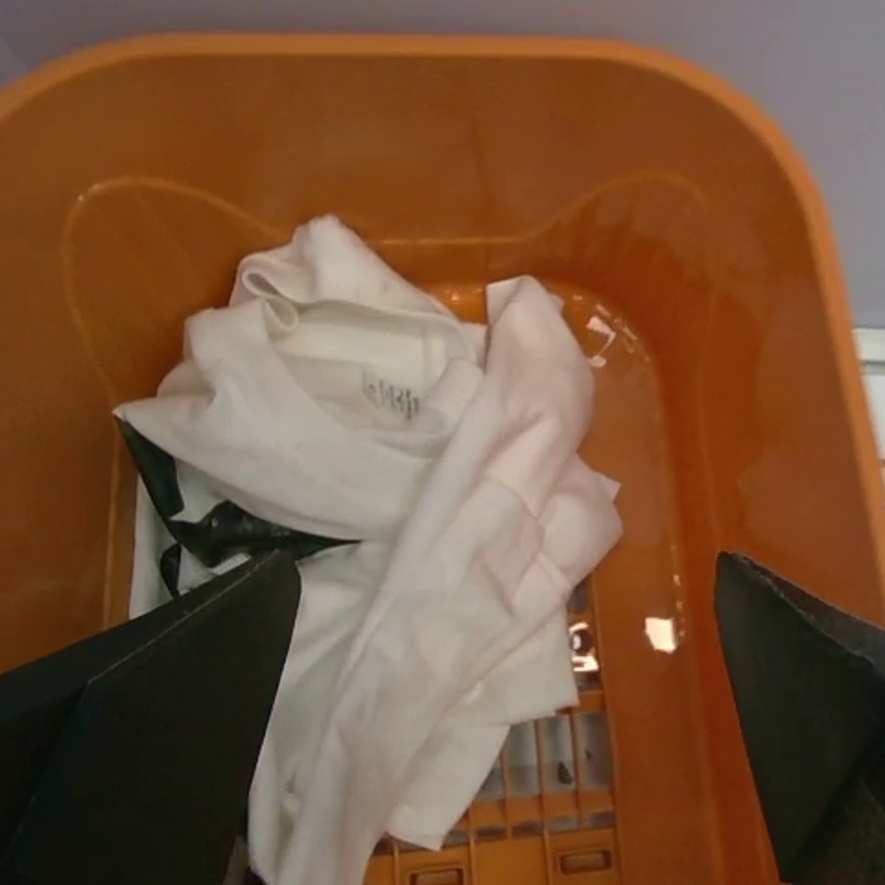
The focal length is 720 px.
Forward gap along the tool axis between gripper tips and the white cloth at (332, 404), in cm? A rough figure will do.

approx. 12cm

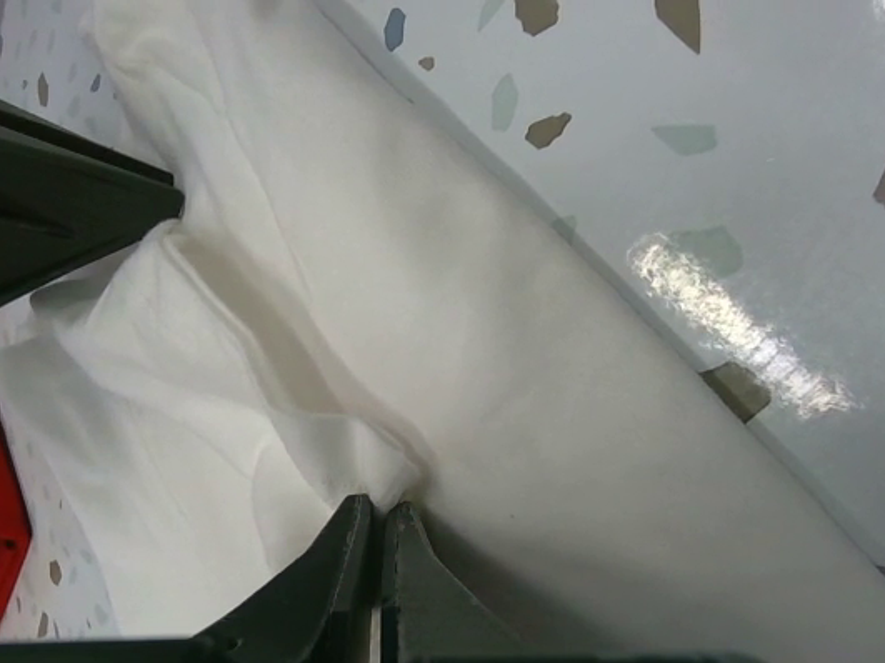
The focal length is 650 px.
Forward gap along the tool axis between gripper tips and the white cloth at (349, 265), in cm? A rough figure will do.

approx. 4cm

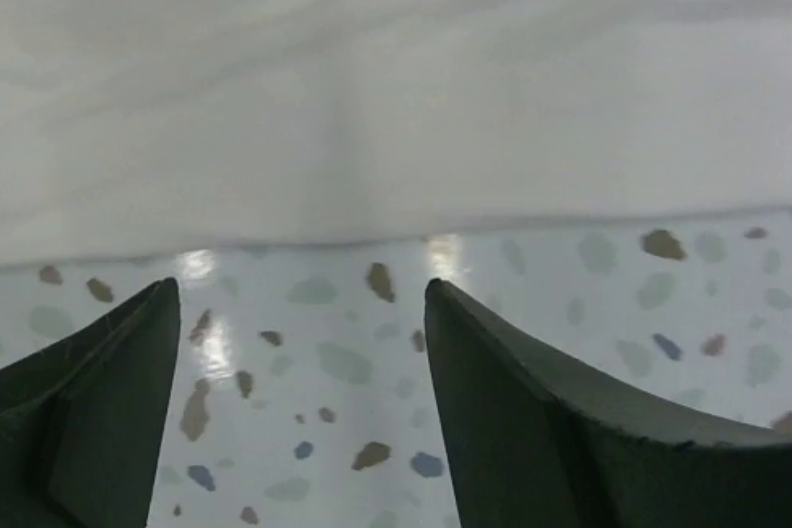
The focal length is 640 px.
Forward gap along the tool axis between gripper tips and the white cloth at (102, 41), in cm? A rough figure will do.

approx. 14cm

